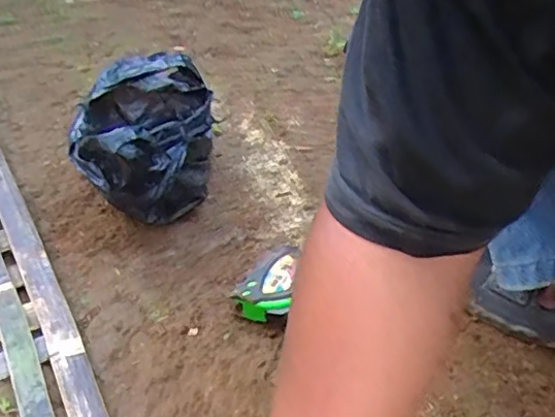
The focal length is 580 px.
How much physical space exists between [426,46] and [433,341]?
0.502 feet

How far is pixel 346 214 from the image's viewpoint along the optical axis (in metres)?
0.30

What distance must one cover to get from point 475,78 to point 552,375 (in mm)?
414

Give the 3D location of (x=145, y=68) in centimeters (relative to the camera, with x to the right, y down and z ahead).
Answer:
(-14.9, -15.8, 66.2)

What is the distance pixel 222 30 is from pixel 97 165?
50.0cm

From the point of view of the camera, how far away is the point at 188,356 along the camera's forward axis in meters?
0.54

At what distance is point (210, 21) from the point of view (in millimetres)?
1013

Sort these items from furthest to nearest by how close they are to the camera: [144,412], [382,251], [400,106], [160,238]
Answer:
[160,238] > [144,412] > [382,251] > [400,106]

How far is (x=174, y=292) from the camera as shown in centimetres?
59.6

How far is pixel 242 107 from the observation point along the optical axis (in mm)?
832

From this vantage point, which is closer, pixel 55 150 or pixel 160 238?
pixel 160 238

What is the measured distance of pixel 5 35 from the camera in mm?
1018

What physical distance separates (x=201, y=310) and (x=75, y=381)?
0.14 m

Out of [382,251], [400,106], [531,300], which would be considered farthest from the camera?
[531,300]

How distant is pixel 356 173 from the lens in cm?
29.6

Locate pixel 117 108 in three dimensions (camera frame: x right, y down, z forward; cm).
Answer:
(-19.2, -11.9, 69.8)

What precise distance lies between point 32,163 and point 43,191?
5.7 cm

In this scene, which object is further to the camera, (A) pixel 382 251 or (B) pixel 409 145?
(A) pixel 382 251

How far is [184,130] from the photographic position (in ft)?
2.02

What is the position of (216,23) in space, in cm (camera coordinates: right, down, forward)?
(-10.6, -31.9, 100.8)

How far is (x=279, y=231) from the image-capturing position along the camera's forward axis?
2.191 feet

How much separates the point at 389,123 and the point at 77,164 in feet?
1.34

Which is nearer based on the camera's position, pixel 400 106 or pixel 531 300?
pixel 400 106
